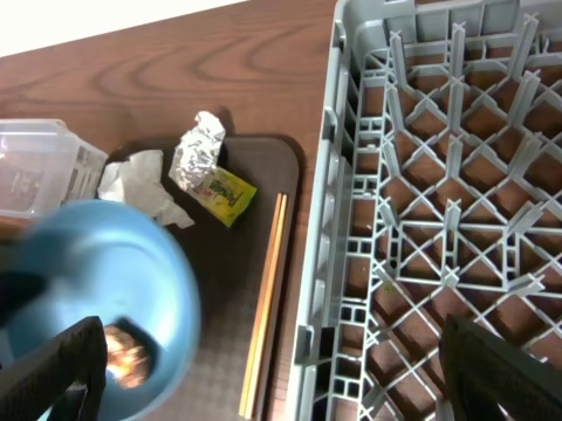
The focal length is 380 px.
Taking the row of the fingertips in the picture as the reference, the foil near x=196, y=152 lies above it.
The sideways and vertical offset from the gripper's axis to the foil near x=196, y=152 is 104 mm to the left and 63 mm down.
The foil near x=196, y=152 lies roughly 407 mm from the fingertips.
